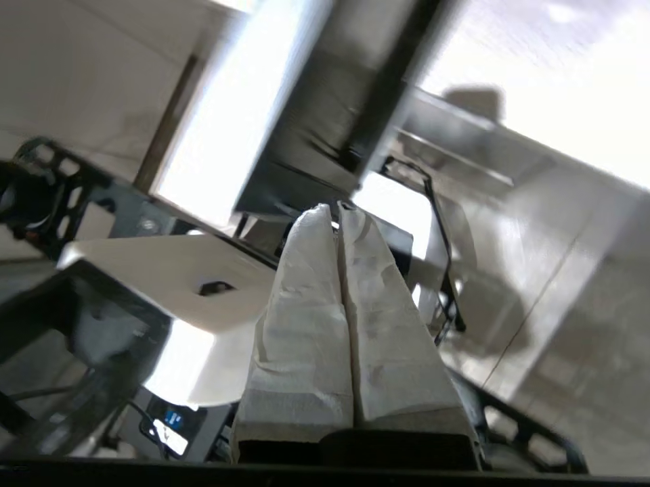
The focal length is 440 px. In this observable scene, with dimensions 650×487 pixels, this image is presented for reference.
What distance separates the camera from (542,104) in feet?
1.316

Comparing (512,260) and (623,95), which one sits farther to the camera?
(512,260)

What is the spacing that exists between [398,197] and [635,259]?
61.9 cm

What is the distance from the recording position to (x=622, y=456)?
3.940 ft

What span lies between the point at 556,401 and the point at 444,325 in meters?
0.443

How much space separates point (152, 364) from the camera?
28.3cm

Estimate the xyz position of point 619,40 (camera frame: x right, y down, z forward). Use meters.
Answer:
(0.247, -0.171, 0.383)

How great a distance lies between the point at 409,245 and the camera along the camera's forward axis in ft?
3.495

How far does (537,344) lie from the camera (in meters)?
1.220

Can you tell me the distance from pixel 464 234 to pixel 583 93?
0.869 meters

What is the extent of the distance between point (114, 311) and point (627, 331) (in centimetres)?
127.9

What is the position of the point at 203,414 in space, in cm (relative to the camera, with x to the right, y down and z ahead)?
(-14.2, 19.9, 49.2)

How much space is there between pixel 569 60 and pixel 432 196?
0.744 meters

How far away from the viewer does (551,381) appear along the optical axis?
1.223 metres

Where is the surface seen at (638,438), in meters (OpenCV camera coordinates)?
(0.815, 0.510, 1.185)

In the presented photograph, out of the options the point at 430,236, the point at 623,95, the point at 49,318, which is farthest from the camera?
the point at 430,236

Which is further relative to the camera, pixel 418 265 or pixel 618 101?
pixel 418 265

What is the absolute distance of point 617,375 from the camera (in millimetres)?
1178

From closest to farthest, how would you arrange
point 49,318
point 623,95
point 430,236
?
point 49,318 → point 623,95 → point 430,236

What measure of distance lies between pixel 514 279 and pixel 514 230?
5.22 inches

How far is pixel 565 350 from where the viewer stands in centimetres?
120.3

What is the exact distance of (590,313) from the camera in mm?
1178

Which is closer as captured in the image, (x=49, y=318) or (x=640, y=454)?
(x=49, y=318)
